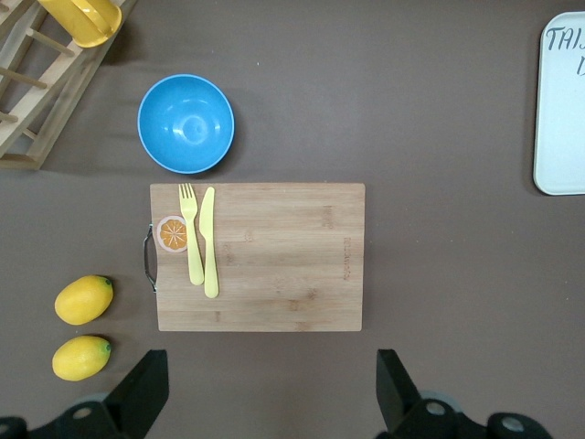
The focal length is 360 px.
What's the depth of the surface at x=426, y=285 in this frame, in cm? around 57.7 cm
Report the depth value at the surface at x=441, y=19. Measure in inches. around 20.6 in
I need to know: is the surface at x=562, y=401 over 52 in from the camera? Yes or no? no
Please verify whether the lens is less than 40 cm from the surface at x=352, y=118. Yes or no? no
